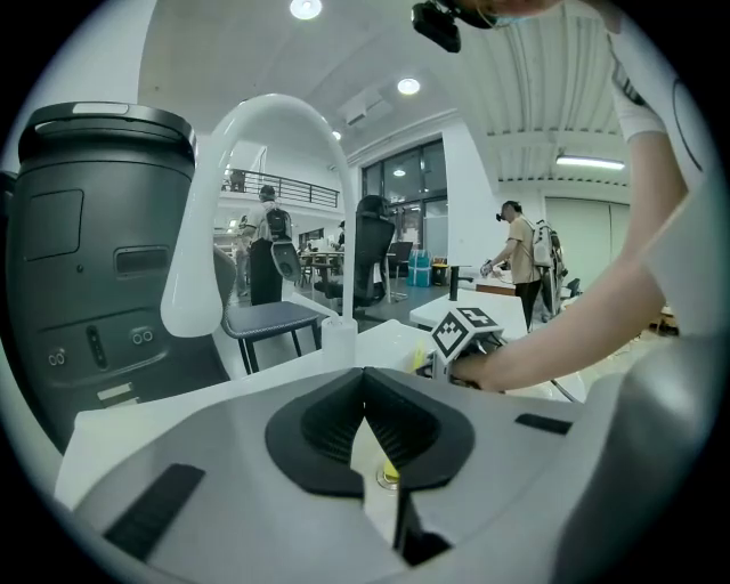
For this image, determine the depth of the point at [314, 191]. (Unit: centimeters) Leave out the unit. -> 570.4
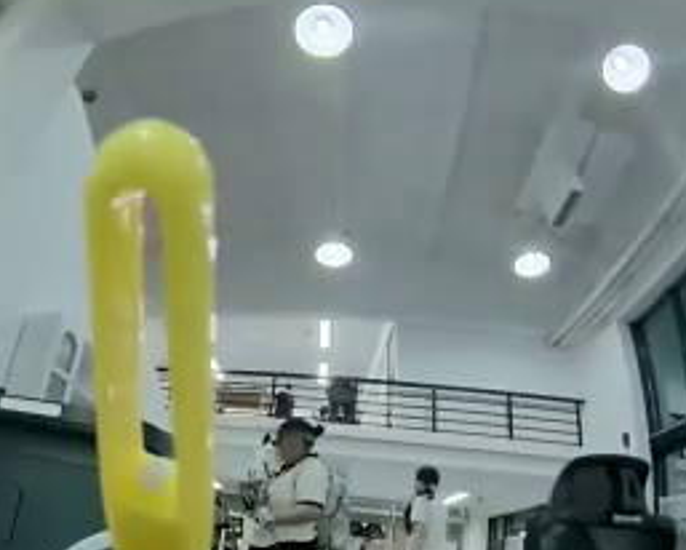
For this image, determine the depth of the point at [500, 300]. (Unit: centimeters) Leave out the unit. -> 666.4
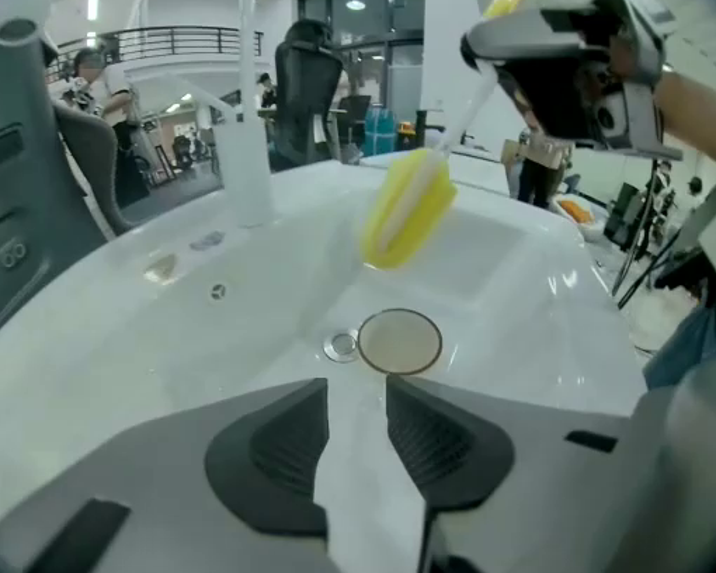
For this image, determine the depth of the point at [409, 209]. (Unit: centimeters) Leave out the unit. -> 13.3
